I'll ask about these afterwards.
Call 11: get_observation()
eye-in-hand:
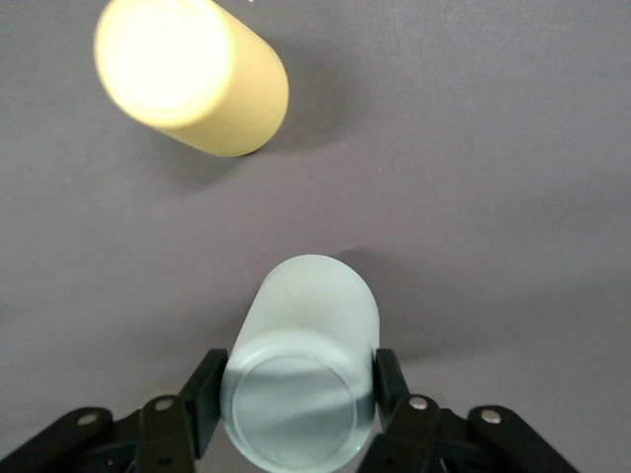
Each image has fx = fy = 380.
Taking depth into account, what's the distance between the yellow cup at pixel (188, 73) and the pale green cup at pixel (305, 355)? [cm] ~11.6 centimeters
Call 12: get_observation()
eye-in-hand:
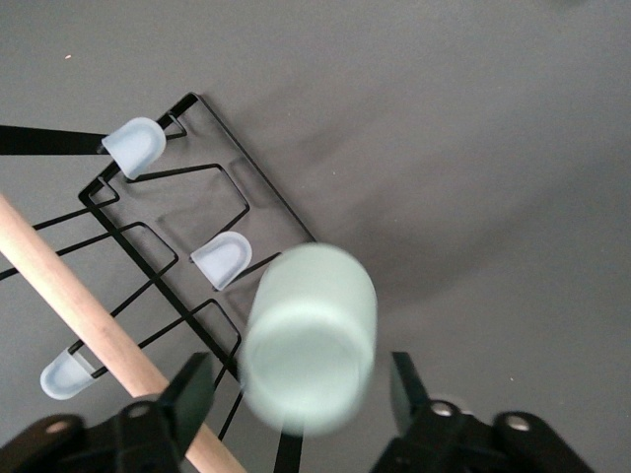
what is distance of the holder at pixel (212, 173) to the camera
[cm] ~31.1 centimeters
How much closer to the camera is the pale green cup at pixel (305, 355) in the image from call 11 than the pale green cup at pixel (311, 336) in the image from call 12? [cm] 2.2 centimeters
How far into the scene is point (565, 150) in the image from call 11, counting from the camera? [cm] ~22.8 centimeters
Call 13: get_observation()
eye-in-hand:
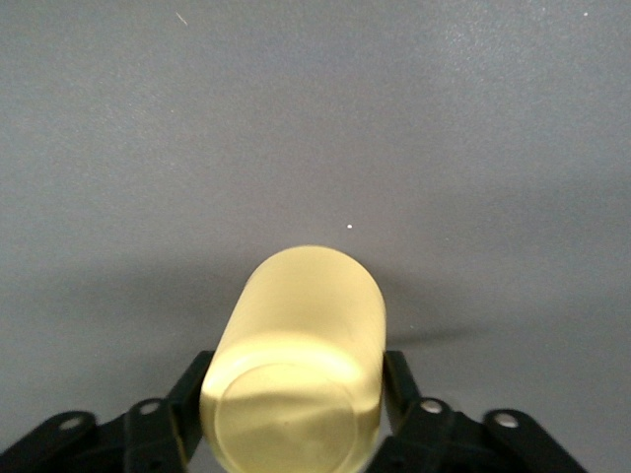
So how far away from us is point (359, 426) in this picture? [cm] ~11.7 centimeters
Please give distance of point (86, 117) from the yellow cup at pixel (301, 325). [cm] ~14.8 centimeters
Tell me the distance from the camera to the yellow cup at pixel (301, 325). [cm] ~12.0 centimeters
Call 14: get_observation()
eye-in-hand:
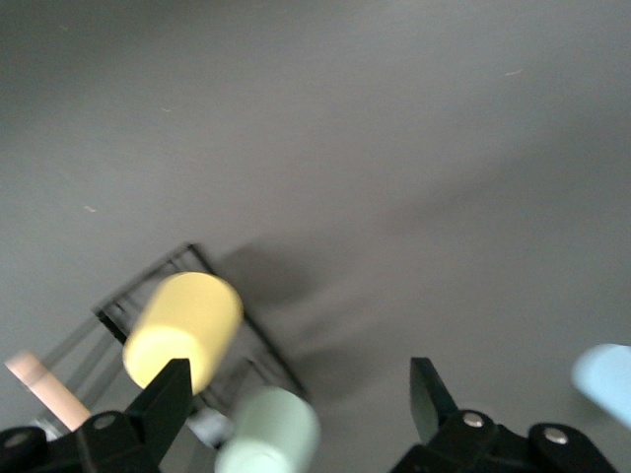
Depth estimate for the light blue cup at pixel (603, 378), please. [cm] ~41.7 centimeters
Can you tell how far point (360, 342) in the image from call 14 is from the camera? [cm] ~44.1 centimeters
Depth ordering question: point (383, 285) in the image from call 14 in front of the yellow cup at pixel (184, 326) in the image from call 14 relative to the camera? No
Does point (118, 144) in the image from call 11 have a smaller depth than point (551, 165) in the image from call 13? No
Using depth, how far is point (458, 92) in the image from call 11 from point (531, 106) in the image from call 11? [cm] ~4.4 centimeters
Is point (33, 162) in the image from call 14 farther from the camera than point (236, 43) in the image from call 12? Yes
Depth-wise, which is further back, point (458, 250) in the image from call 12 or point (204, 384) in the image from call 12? Point (458, 250) in the image from call 12
